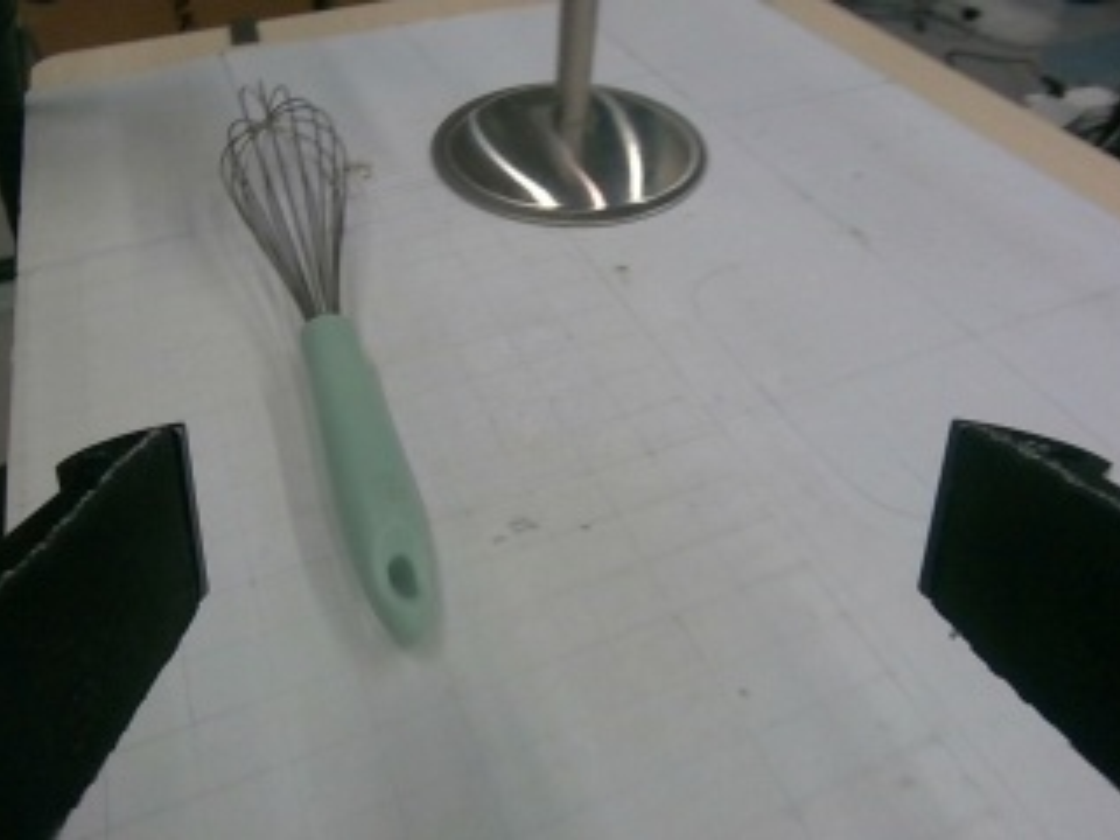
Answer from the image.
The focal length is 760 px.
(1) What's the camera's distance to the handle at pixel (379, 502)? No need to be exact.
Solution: 0.23m
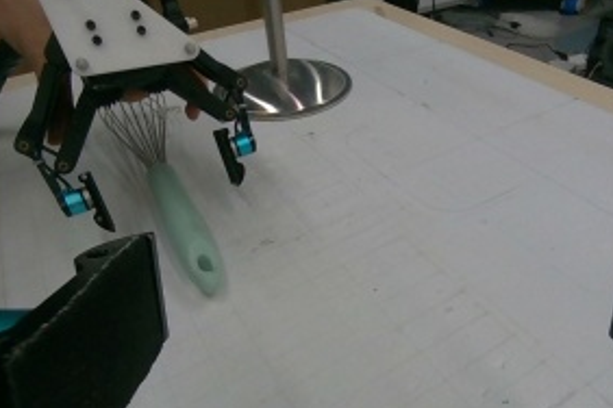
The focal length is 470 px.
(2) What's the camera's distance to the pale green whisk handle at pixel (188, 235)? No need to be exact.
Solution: 0.30m
